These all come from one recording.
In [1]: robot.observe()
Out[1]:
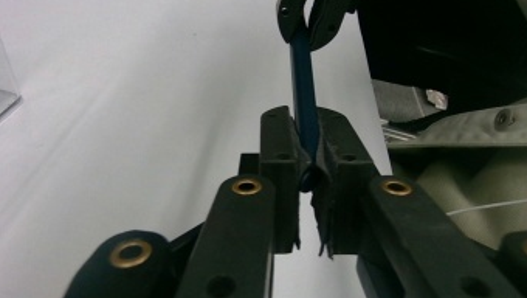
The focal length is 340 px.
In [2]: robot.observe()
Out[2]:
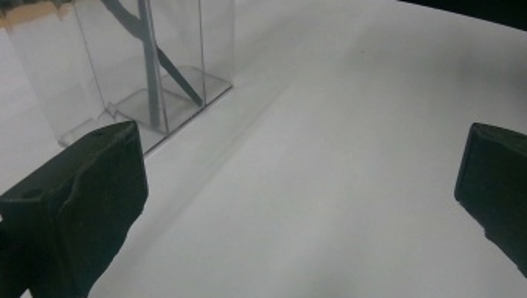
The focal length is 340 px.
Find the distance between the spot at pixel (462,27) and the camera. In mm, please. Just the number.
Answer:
437
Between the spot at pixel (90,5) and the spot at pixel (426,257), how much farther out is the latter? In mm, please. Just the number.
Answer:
24
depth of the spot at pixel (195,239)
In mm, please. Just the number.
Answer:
170
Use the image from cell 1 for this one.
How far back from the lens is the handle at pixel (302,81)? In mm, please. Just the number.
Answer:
108
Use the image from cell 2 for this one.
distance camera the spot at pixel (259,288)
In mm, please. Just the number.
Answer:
153
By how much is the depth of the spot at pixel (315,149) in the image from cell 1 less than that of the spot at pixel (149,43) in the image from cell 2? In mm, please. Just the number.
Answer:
85
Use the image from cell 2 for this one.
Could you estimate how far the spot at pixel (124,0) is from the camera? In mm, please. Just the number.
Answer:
158
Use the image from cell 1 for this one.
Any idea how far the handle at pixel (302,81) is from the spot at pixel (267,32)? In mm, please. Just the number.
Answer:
271
